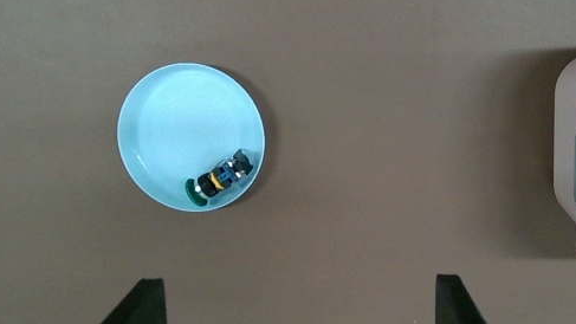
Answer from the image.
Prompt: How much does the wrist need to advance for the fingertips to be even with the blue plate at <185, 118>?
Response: It's 0.408 m.

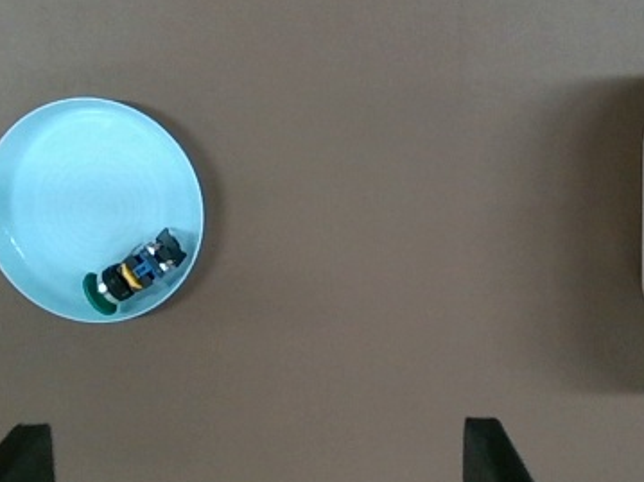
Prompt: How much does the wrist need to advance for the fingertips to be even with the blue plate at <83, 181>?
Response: It's 0.408 m.

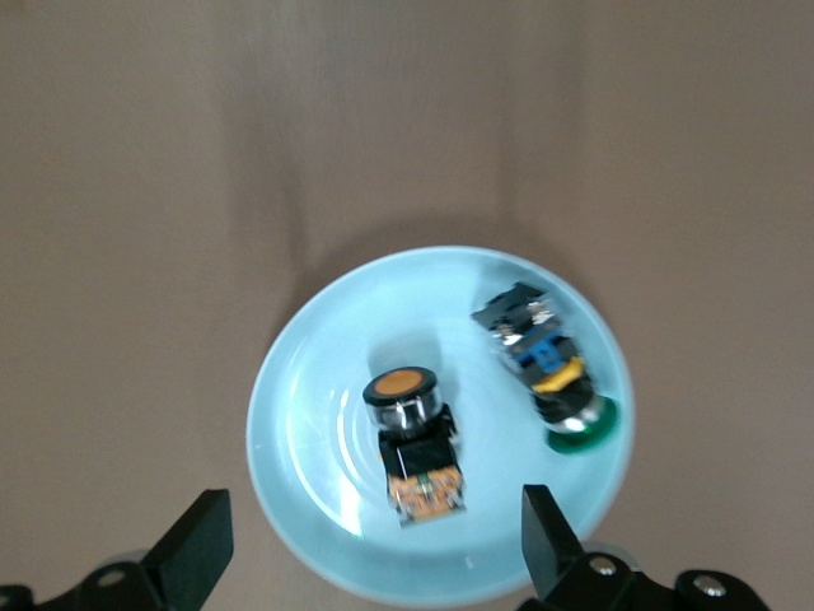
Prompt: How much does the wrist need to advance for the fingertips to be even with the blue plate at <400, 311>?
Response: It's 0.076 m.

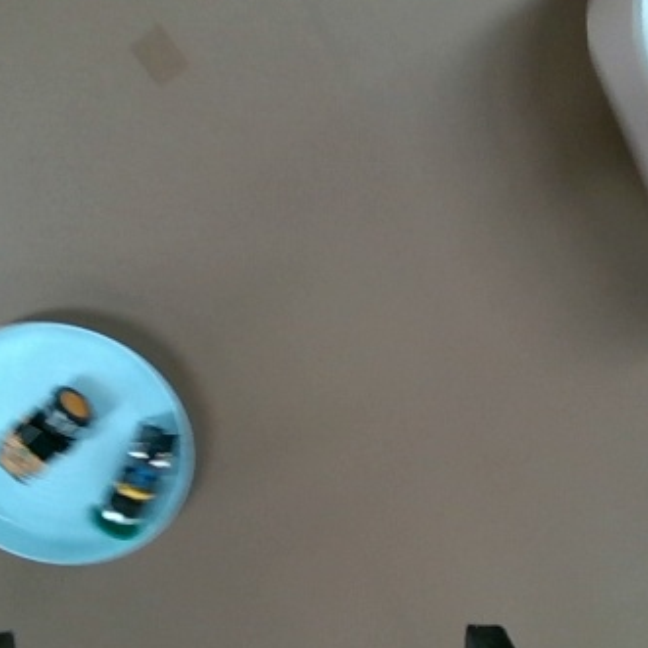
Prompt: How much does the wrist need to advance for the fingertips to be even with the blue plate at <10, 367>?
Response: It's 0.361 m.

